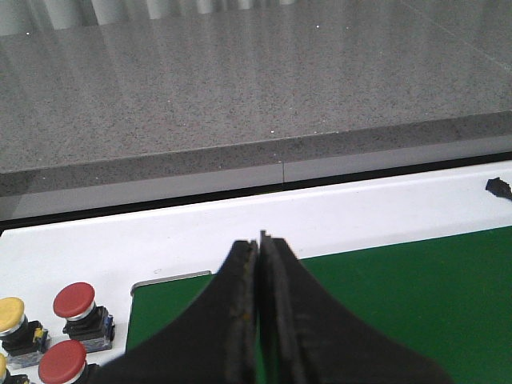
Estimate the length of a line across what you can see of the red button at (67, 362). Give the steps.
Real size ≈ 3.7 cm
Endpoints: (40, 362), (85, 362)
Size in pixels = 85 - 40 = 45 px
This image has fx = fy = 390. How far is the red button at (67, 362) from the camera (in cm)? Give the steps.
Distance = focal length · real size / size in pixels = 390 · 3.7 / 45 = 32.1 cm
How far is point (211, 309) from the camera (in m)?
0.076
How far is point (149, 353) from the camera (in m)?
0.060
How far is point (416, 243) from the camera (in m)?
0.399
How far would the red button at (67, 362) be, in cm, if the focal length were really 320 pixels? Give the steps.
Distance = focal length · real size / size in pixels = 320 · 3.7 / 45 = 26.3 cm
